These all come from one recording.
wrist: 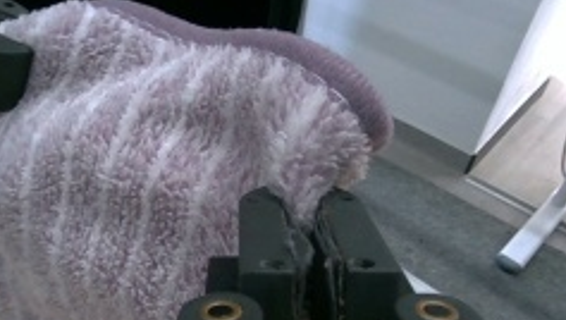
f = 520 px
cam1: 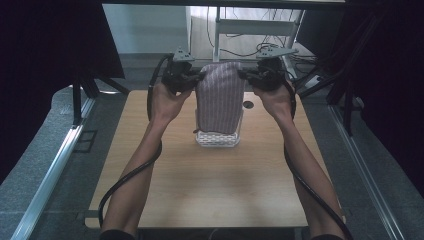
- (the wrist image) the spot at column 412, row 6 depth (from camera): 1.59 m
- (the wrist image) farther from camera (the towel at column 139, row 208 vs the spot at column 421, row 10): The spot at column 421, row 10
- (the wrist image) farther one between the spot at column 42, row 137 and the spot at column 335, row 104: The spot at column 42, row 137
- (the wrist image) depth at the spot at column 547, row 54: 1.88 m
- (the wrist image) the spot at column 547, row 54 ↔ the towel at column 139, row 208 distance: 2.02 m
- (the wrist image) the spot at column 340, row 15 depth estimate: 1.75 m
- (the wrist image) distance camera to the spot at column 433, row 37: 1.59 m
